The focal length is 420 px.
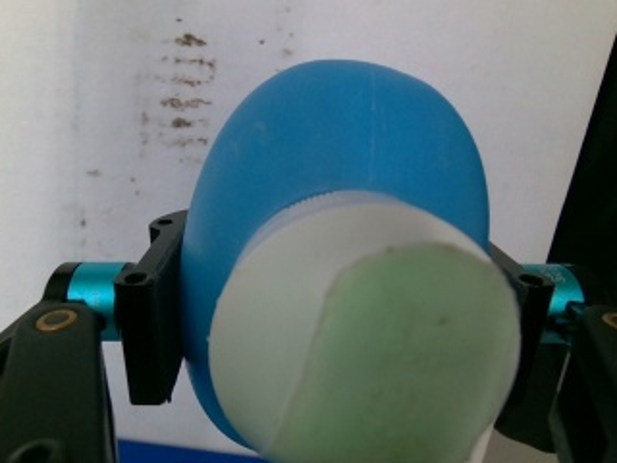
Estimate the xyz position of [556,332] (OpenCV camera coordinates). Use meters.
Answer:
(0.050, 0.020, 0.088)

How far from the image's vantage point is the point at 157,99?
0.762ft

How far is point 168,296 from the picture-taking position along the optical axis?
0.272 feet

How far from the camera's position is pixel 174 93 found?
0.233 metres

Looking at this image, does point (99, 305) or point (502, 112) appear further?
point (502, 112)

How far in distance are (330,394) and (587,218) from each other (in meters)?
0.331

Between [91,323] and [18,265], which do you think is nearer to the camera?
[91,323]

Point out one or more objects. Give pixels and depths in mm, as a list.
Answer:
- blue bottle (330,163): 77 mm

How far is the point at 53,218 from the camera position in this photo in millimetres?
243

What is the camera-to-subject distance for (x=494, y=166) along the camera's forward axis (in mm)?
261

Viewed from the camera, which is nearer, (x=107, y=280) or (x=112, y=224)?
(x=107, y=280)

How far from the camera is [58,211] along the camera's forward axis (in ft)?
0.793

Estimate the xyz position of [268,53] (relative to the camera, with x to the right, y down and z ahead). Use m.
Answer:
(-0.022, -0.100, 0.233)

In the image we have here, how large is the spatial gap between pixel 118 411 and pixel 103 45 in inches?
9.30

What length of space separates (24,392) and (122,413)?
0.868 ft

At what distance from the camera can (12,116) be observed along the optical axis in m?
0.227

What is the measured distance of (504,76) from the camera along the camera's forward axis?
9.80 inches

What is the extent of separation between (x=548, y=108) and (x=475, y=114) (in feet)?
0.143
